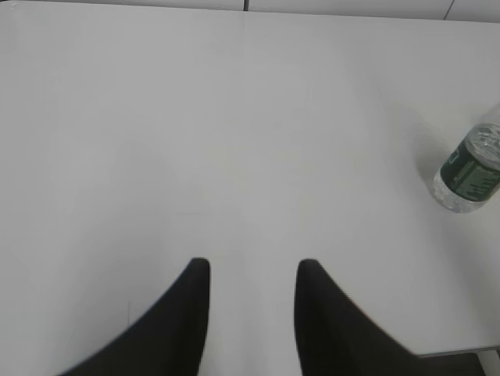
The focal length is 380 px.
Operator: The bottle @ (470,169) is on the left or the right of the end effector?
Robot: right
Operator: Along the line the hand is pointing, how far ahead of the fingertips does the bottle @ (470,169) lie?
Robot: about 0.270 m
